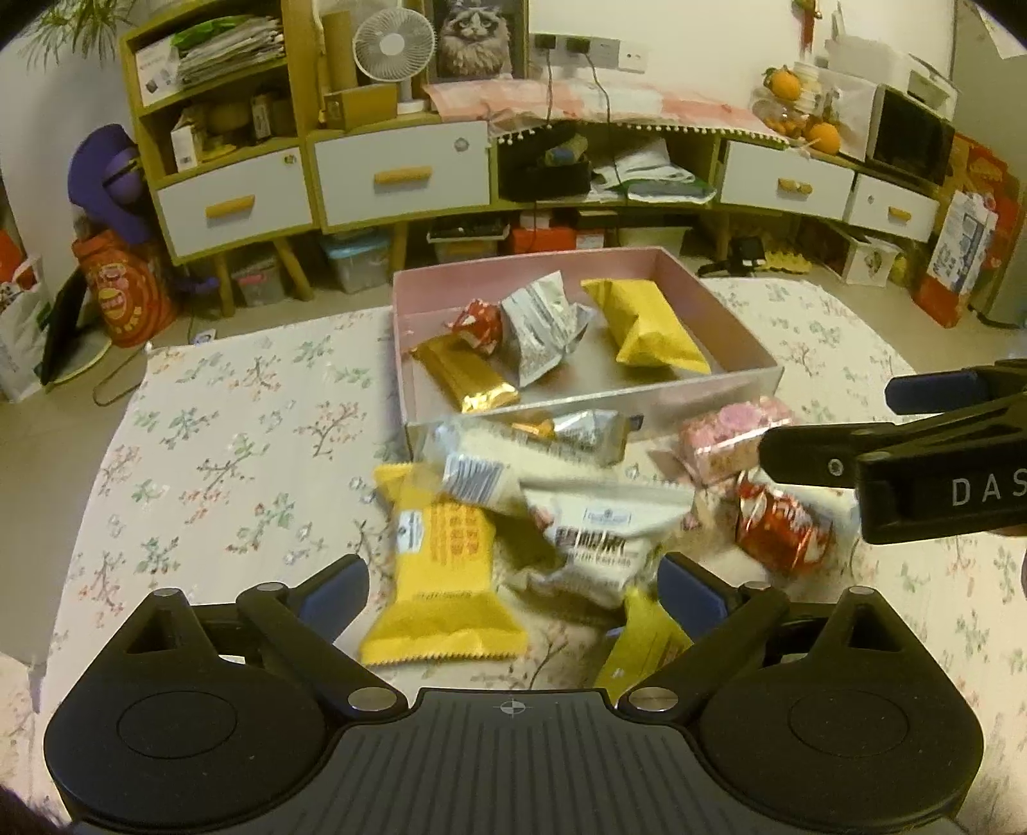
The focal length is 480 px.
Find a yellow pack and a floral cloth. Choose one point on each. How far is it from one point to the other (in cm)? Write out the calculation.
Yellow pack: at (447, 610), depth ≈ 20.0 cm
Floral cloth: at (233, 476), depth ≈ 29.4 cm
Gap in the image plane ≈ 17.5 cm
Depth gap = 29.4 − 20.0 = 9.4 cm
Total distance = √(gap in the image plane² + depth gap²) = √(17.5² + 9.4²) = 19.9 cm
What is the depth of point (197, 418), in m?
0.334
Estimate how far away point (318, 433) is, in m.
0.320
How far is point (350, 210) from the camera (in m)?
0.922
